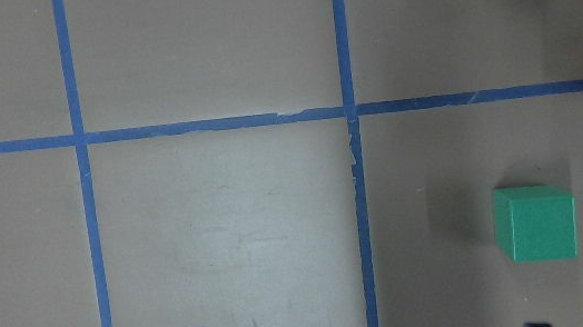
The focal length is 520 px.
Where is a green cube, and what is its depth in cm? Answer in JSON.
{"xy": [535, 221], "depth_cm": 39.5}
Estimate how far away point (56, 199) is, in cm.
46.5
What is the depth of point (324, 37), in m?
0.44
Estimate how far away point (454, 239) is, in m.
0.45
